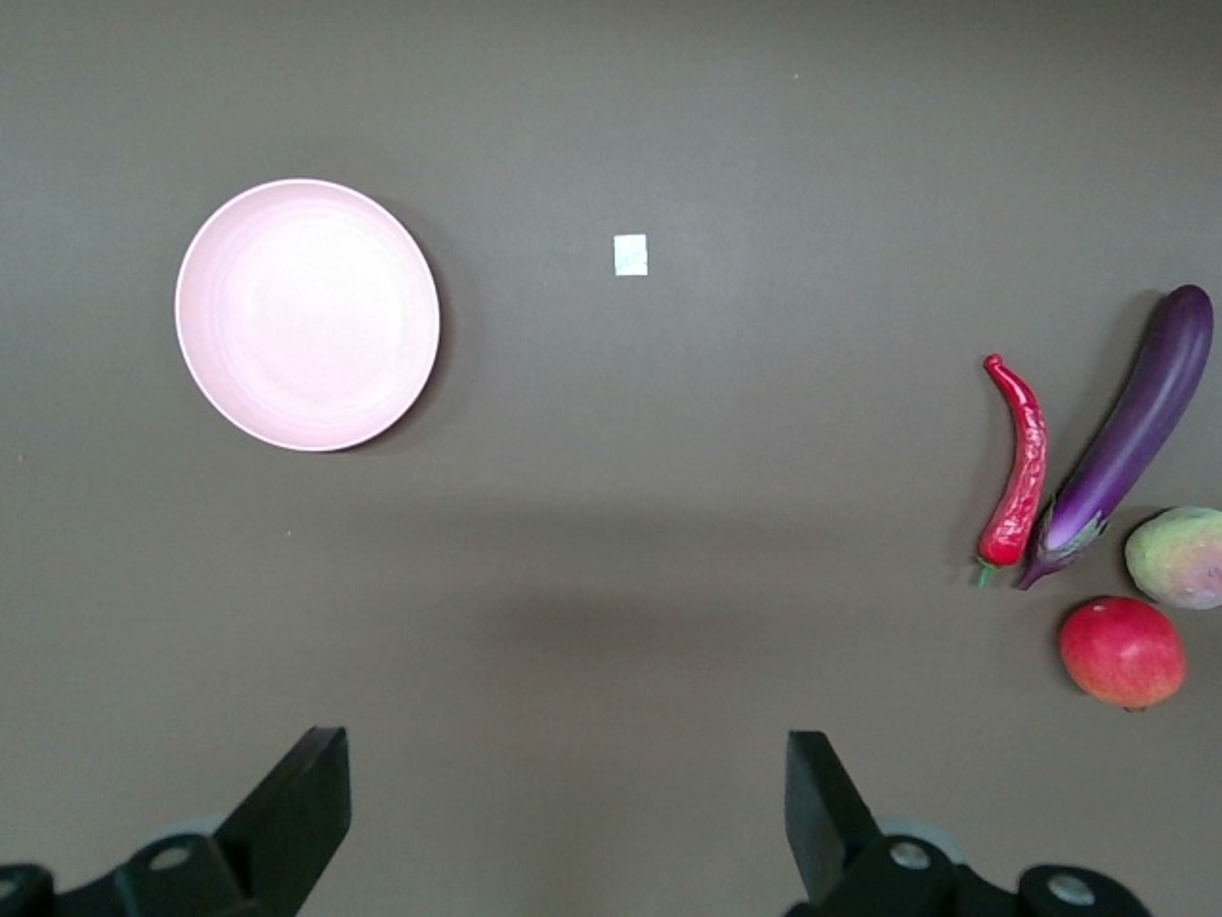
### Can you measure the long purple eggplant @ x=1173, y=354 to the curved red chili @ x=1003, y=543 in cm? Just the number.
17.3

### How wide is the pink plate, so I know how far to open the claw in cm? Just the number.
20.0

